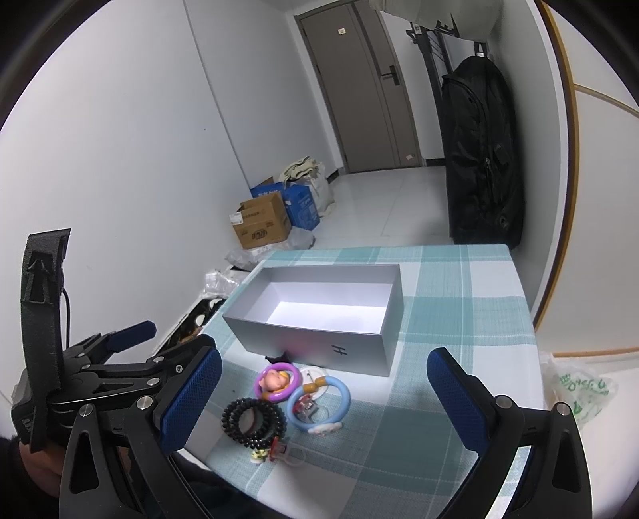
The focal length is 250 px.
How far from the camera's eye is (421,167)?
2195 millimetres

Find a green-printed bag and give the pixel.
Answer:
[579,393]

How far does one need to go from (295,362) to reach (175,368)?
16.3 cm

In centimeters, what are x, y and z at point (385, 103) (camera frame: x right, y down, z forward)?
(58.8, -168.6, 191.4)

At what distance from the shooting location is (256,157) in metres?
1.44

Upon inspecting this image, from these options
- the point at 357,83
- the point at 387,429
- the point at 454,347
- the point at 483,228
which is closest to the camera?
the point at 387,429

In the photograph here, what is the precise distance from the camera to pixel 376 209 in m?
1.59

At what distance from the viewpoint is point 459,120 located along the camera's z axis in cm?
32.9

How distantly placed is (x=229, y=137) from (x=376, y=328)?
144.1 cm

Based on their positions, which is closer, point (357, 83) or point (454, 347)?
point (454, 347)

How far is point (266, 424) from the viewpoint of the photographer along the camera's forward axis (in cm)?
19.5

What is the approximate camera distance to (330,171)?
2.42 meters

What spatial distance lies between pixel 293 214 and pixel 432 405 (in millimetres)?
1343

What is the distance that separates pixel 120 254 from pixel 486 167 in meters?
1.22

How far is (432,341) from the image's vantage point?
0.23m

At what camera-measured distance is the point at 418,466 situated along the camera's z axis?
137mm

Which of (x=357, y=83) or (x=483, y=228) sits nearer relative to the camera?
(x=483, y=228)

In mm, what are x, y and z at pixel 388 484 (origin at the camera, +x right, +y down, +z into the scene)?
(48, 156, 132)
